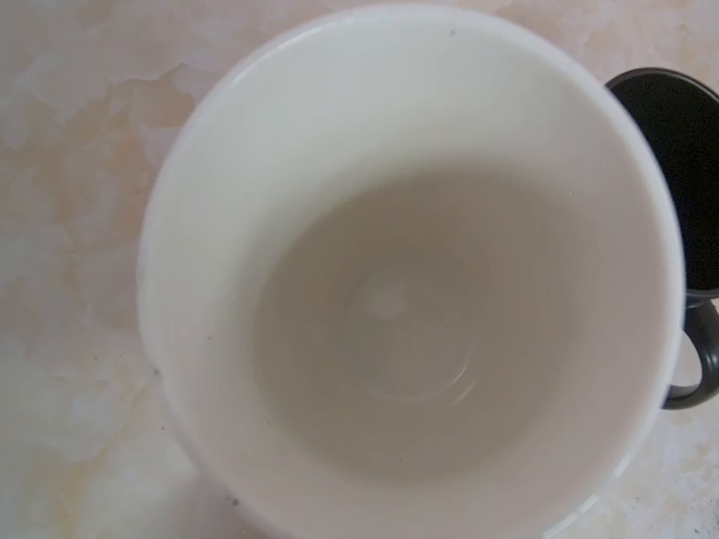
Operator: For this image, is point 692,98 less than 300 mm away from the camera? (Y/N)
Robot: Y.
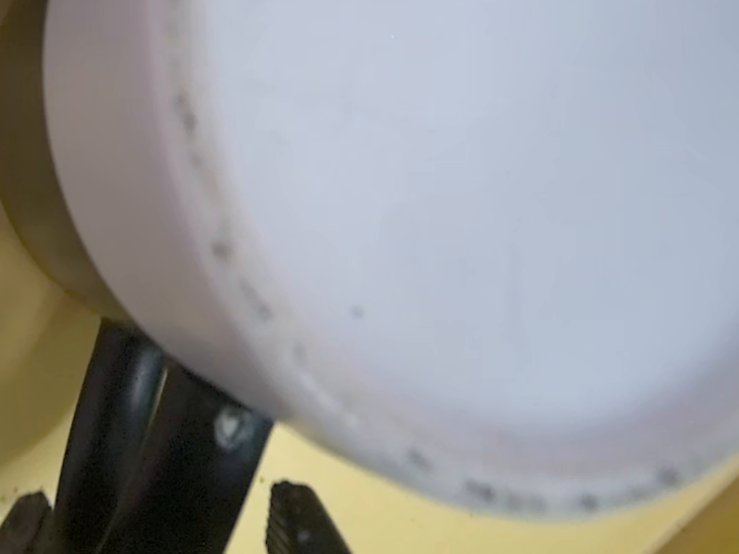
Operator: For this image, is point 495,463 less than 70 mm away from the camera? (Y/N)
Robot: Y.
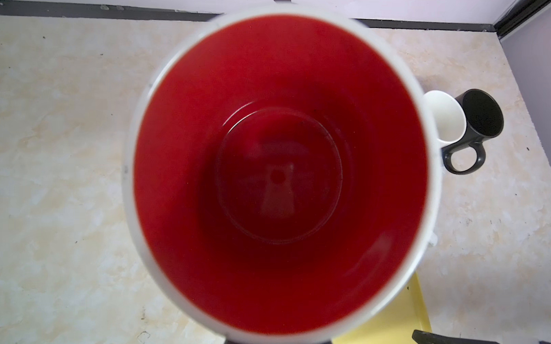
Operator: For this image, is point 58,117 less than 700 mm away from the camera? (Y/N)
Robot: Y.
